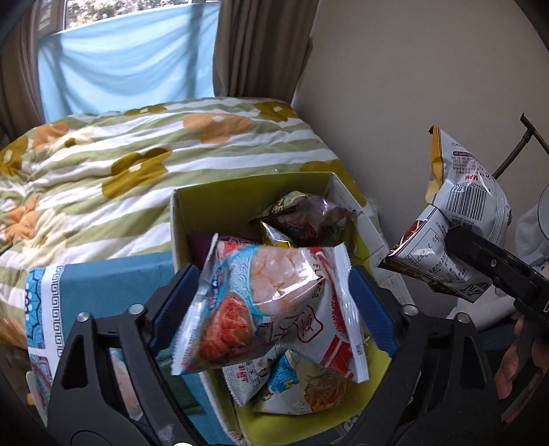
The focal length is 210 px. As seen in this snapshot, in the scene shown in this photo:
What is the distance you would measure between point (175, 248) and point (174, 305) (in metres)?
0.14

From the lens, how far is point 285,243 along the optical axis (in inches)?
10.38

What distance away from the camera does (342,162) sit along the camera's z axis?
98.5 cm

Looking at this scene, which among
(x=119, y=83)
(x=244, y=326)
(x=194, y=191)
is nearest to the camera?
(x=244, y=326)

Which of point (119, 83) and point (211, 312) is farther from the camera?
point (119, 83)

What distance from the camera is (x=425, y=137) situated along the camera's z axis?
1.781 ft

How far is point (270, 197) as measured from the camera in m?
0.32

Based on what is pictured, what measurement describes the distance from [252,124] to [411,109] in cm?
66.7

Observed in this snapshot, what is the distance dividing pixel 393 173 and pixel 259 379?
79.1 cm

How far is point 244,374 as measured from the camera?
0.17 metres

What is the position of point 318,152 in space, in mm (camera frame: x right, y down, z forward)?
(193, -255, 888)

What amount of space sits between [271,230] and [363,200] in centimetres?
57.9

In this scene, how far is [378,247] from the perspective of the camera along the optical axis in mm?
259

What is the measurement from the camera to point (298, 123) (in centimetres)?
100.4

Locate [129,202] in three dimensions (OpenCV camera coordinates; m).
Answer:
(-0.447, -0.025, 0.545)

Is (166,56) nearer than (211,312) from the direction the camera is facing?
No

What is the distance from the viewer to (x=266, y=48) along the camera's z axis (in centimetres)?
98.0
